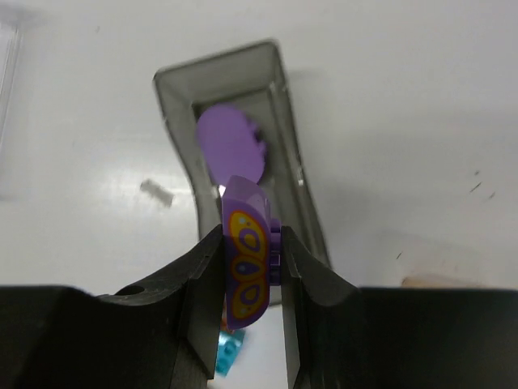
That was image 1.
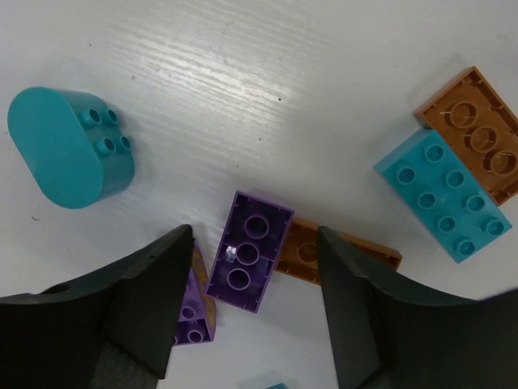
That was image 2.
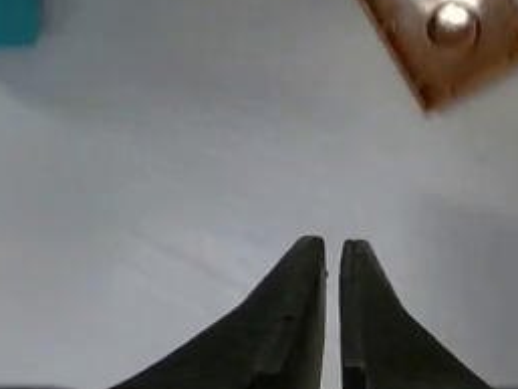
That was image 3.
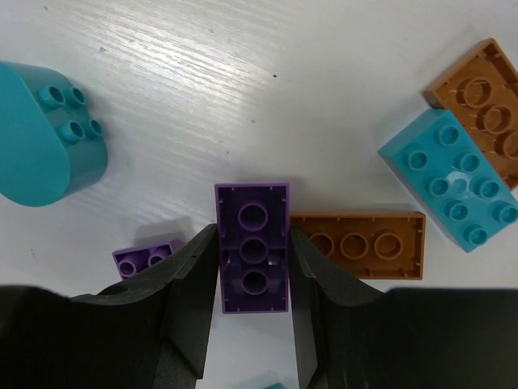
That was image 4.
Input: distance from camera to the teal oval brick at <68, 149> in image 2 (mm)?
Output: The z-distance from the camera to the teal oval brick at <68, 149> in image 2 is 156 millimeters.
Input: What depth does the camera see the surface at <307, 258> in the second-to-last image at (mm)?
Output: The camera is separated from the surface at <307, 258> in the second-to-last image by 132 millimeters.
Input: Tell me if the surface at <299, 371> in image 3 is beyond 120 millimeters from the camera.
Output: nope
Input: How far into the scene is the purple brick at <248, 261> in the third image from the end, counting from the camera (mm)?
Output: The camera's distance to the purple brick at <248, 261> in the third image from the end comes out to 169 millimeters.
